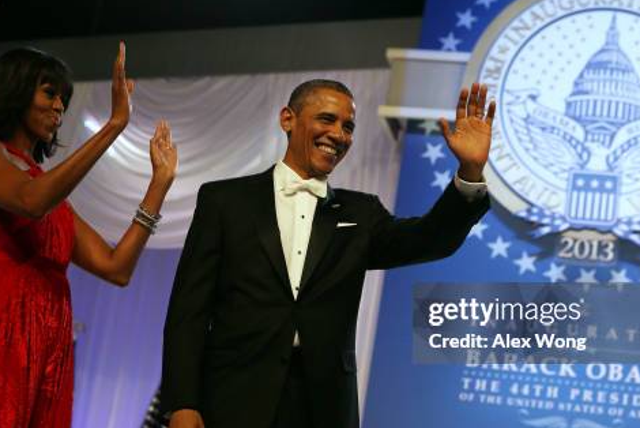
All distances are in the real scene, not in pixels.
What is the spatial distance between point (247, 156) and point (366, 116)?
0.77 m

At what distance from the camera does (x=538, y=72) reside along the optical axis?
16.2ft

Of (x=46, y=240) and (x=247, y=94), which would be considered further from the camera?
(x=247, y=94)

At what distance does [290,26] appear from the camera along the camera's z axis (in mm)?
6891

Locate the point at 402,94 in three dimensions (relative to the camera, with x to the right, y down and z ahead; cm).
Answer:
(40, -58, 520)

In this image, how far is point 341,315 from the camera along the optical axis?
7.45ft

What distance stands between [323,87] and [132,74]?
4.90 m

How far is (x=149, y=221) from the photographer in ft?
7.93

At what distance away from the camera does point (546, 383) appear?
4544 millimetres

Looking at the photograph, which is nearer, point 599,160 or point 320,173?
point 320,173

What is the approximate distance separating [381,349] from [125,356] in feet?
9.03

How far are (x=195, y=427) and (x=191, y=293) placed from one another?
29 centimetres

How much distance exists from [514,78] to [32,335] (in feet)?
10.9

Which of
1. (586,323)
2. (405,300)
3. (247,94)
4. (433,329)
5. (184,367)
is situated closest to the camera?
(184,367)

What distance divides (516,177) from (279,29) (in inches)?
103

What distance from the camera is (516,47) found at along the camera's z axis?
503 cm

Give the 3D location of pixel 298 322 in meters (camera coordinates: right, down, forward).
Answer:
(-0.04, 0.23, 2.22)

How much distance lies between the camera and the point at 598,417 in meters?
4.42

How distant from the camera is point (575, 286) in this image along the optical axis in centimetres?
445

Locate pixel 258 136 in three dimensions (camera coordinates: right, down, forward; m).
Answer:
(-0.37, -0.46, 6.33)

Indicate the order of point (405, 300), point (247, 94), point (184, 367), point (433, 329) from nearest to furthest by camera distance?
1. point (184, 367)
2. point (433, 329)
3. point (405, 300)
4. point (247, 94)

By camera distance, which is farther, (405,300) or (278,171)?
(405,300)

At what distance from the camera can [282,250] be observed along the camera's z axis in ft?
7.58
